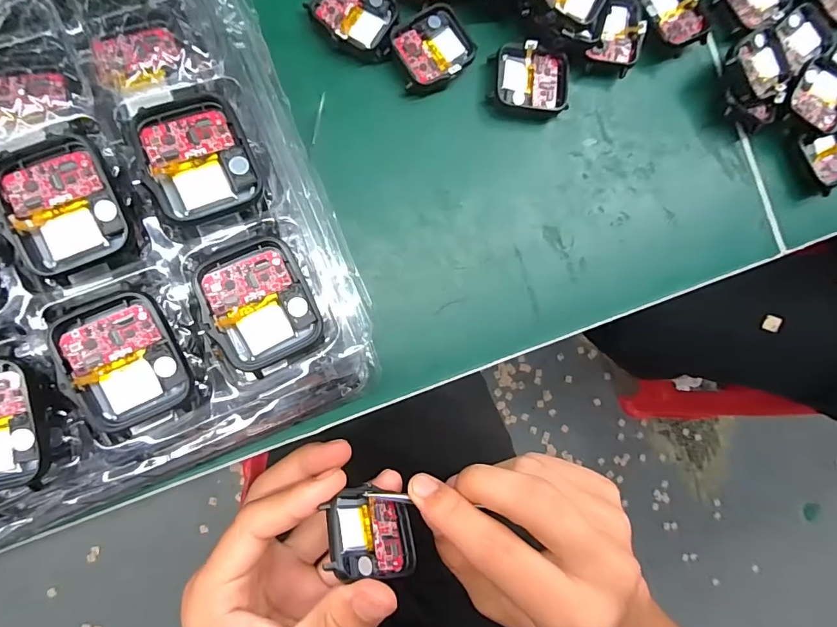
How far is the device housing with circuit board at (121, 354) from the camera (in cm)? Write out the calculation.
Endpoints: (91, 302), (144, 420)
Actual size ~ 4.5 cm
Size in pixels = sqrt((144 - 91)**2 + (420 - 302)**2) = 129 px
Focal length ~ 430 px
Distance = focal length * actual size / size in pixels = 430 * 4.5 / 129 = 15.0 cm
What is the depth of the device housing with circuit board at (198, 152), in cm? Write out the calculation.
Endpoints: (171, 102), (203, 219)
Actual size ~ 4.4 cm
Size in pixels = sqrt((203 - 171)**2 + (219 - 102)**2) = 121 px
Distance = focal length * actual size / size in pixels = 430 * 4.4 / 121 = 15.6 cm
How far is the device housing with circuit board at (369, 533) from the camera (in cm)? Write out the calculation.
Endpoints: (369, 485), (369, 578)
Actual size ~ 4.1 cm
Size in pixels = 578 - 485 = 93 px
Distance = focal length * actual size / size in pixels = 430 * 4.1 / 93 = 19.0 cm
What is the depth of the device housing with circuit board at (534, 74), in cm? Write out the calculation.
Endpoints: (534, 39), (534, 118)
Actual size ~ 4.6 cm
Size in pixels = 118 - 39 = 79 px
Distance = focal length * actual size / size in pixels = 430 * 4.6 / 79 = 25.0 cm
